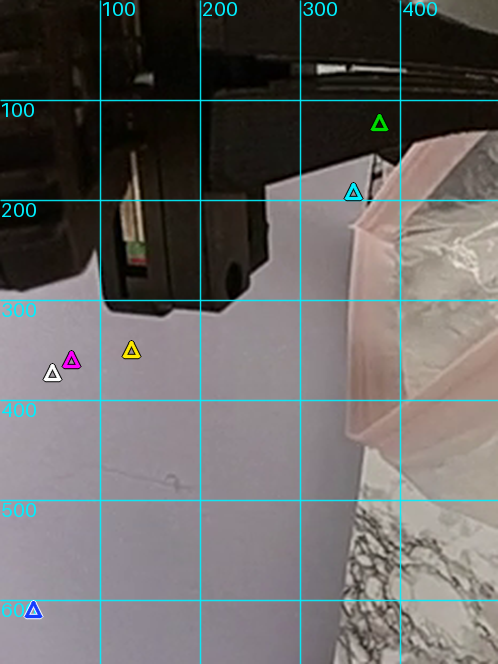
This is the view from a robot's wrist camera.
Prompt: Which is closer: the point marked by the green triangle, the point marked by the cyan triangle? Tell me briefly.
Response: Closer: the point marked by the green triangle

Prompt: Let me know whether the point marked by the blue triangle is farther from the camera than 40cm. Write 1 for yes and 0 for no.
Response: 1

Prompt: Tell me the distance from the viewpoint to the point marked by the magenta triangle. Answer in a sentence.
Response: It's about 63.7cm away.

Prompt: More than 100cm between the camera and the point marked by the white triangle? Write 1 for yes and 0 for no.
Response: 0

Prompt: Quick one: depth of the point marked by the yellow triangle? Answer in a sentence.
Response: It's 66.0cm away.

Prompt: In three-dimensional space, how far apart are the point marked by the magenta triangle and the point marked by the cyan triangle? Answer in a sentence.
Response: I'd say 35.1cm.

